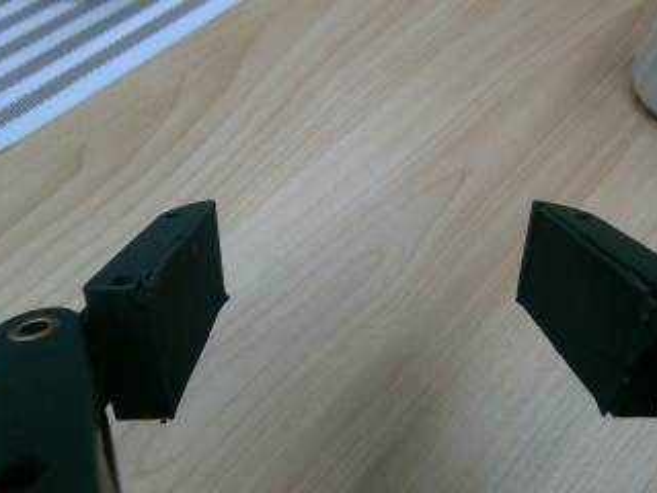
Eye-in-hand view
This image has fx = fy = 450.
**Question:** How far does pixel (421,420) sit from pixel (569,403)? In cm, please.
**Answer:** The distance is about 4.5 cm.

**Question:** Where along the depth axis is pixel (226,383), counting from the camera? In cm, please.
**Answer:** The camera is 14.4 cm from pixel (226,383).

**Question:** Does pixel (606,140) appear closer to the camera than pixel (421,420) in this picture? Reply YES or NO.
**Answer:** NO

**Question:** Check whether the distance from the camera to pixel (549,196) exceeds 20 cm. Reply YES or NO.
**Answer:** NO

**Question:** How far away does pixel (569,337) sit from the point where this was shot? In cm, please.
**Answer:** About 9.0 cm.

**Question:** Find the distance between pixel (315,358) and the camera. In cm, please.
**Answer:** The camera is 14.6 cm from pixel (315,358).

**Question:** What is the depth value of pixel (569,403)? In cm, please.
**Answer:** 13.2 cm.

